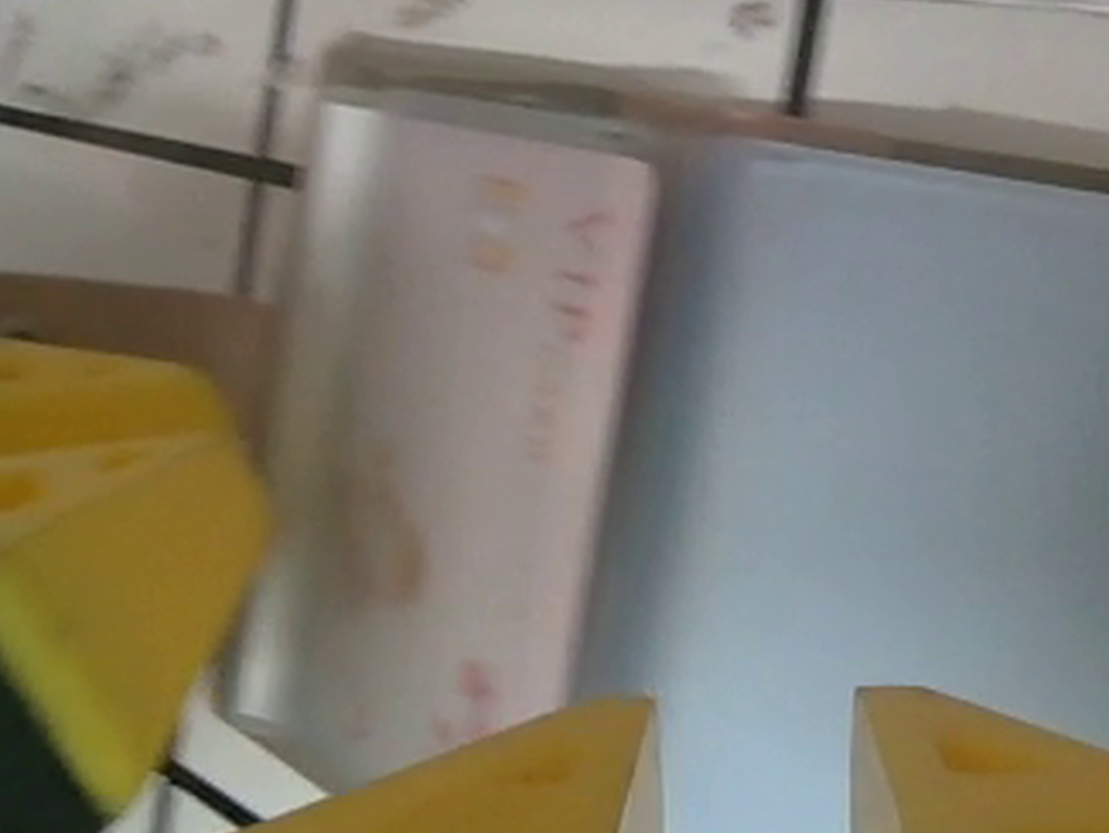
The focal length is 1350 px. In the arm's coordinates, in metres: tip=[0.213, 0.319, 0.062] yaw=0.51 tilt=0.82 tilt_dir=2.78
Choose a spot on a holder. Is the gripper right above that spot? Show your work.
Holder: at (1004, 455)
Where the gripper would land: (1014, 669)
Offset right in the picture ≈ 0.000 m
Offset up in the picture ≈ 0.019 m
Picture right, in the arm's axes = (cos(yaw), sin(yaw)) = (cos(0.51), sin(0.51)) = (0.873, 0.488)
Picture up, in the arm's axes = (-sin(yaw), cos(yaw)) = (-0.488, 0.873)
Move = offset right · picture right + offset up · picture up = 0.000 · (0.873, 0.488) + 0.019 · (-0.488, 0.873) = (-0.009, 0.017) m
New position = tip + move = (0.213, 0.319) + (-0.009, 0.017) = (0.204, 0.336) m
Distance to move = √((-0.009)² + 0.017²) = 0.019 m
Lined up (within 0.02 m)? 0.019 < 0.02, so yes
